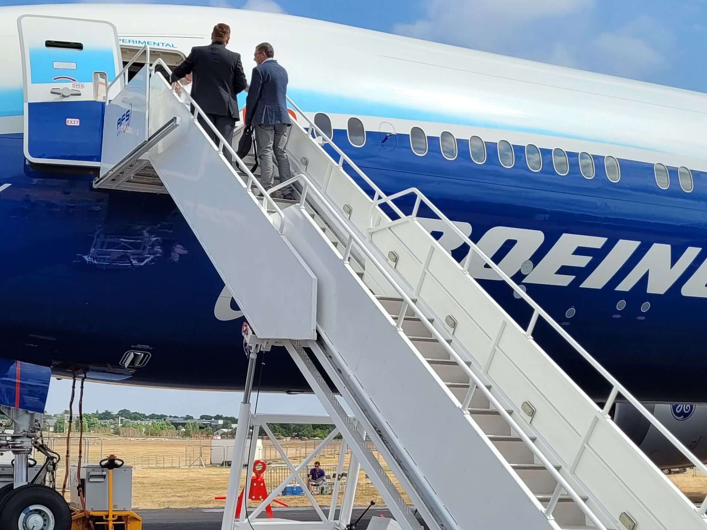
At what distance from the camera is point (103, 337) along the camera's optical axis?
11.7 meters

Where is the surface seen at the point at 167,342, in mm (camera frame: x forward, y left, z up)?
(12128, 2191, -911)

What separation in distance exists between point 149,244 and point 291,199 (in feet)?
9.61

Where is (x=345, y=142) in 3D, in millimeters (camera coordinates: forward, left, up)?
(11959, 107, 1377)

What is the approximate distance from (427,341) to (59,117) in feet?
17.8

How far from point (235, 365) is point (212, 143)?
17.2ft

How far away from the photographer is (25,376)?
12042 mm

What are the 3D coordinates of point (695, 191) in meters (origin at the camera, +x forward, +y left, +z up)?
(14.27, -4.43, 0.93)

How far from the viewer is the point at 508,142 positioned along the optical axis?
1301 cm

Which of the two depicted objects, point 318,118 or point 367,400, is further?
point 318,118

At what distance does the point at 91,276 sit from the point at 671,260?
741 centimetres

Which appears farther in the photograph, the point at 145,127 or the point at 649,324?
the point at 649,324

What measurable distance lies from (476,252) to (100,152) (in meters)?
5.18

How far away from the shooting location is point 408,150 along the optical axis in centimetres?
1226

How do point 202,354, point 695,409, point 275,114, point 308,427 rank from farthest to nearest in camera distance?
point 695,409, point 202,354, point 308,427, point 275,114

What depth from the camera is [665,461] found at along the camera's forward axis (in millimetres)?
21620

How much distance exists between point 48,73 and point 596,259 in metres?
6.91

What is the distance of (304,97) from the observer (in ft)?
39.3

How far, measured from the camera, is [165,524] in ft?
59.6

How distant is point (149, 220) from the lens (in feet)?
37.0

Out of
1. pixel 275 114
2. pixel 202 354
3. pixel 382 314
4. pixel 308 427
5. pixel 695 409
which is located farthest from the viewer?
pixel 695 409

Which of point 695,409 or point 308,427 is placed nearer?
point 308,427

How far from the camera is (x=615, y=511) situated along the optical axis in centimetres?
657
